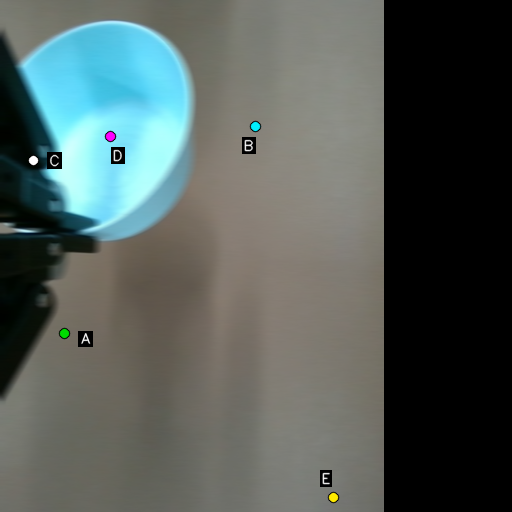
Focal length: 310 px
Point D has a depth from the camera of 8 inches.
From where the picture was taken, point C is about 4 inches away.
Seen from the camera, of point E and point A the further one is point A.
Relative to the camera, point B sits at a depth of 13 inches.
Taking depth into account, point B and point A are 13 inches apart.
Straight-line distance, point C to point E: 14 inches.
